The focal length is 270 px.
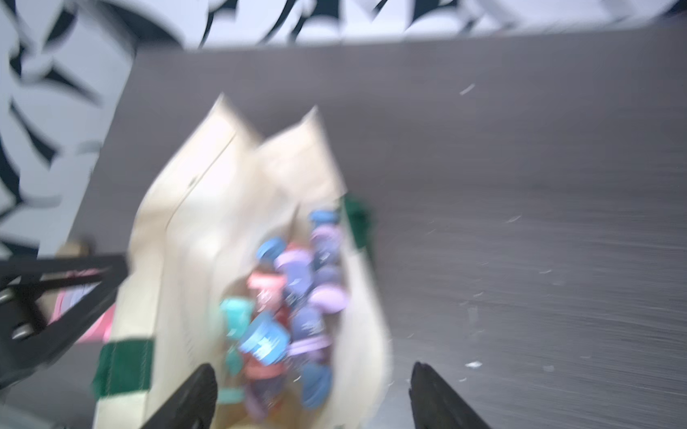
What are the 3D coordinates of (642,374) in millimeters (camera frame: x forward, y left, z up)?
(330, -335, -168)

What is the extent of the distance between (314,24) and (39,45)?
1.759 feet

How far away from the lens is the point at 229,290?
315 mm

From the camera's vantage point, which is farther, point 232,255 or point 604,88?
point 604,88

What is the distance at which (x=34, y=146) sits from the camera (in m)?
0.493

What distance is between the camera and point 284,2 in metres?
0.526

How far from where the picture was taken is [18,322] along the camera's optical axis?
141mm

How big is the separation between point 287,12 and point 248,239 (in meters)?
0.455

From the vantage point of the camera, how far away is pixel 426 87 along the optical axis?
497mm

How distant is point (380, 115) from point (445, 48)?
0.565 feet

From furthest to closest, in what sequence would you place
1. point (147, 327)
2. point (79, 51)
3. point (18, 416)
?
point (79, 51), point (18, 416), point (147, 327)

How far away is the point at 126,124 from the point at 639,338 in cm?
95.2

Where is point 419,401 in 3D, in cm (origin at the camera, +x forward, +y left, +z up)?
(9.0, -2.5, -5.7)

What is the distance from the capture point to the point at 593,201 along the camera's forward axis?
1.297ft

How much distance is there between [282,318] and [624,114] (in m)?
0.549

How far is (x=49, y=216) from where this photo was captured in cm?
51.8

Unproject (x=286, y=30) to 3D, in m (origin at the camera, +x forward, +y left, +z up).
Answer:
(0.575, 0.124, 0.362)

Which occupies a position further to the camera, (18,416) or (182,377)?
(18,416)

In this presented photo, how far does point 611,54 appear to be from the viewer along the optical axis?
462 mm

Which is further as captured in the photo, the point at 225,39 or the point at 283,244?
the point at 225,39

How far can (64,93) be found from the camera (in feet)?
1.738

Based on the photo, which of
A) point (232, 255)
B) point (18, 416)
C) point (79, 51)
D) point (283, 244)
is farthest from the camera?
point (79, 51)

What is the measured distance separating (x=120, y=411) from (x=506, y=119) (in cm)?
57.3
